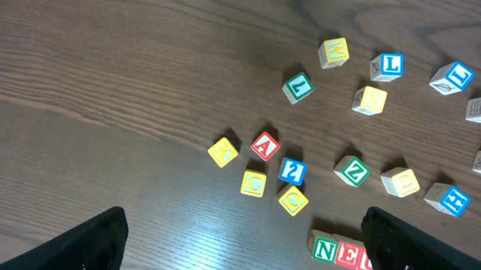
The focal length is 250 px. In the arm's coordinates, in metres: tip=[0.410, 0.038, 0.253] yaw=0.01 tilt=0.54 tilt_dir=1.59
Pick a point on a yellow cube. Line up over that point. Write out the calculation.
Yellow cube: pixel (222, 152)
Going straight down, the gripper lands at: (242, 173)
Error right in the image ≈ -0.026 m
Error up in the image ≈ 0.030 m
Image right, in the arm's axes = (cos(yaw), sin(yaw)) = (cos(0.01), sin(0.01)) = (1.000, 0.010)
Image up, in the arm's axes = (-sin(yaw), cos(yaw)) = (-0.010, 1.000)
Move = error right × image right + error up × image up = -0.026 × (1.000, 0.010) + 0.030 × (-0.010, 1.000) = (-0.026, 0.030) m
New position = tip + move = (0.410, 0.038) + (-0.026, 0.030) = (0.384, 0.068) m
Length of the move = √((-0.026)² + 0.030²) = 0.040 m
Lined up to begin with (within 0.02 m)? 0.040 ≥ 0.02, so no
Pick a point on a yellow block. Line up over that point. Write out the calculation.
Yellow block: pixel (254, 180)
Going straight down, the gripper lands at: (242, 173)
Error right in the image ≈ 0.016 m
Error up in the image ≈ -0.006 m
Image right, in the arm's axes = (cos(yaw), sin(yaw)) = (cos(0.01), sin(0.01)) = (1.000, 0.010)
Image up, in the arm's axes = (-sin(yaw), cos(yaw)) = (-0.010, 1.000)
Move = error right × image right + error up × image up = 0.016 × (1.000, 0.010) + (-0.006) × (-0.010, 1.000) = (0.016, -0.006) m
New position = tip + move = (0.410, 0.038) + (0.016, -0.006) = (0.426, 0.032) m
Length of the move = √(0.016² + (-0.006)²) = 0.017 m
Lined up to begin with (within 0.02 m)? 0.017 < 0.02, so yes
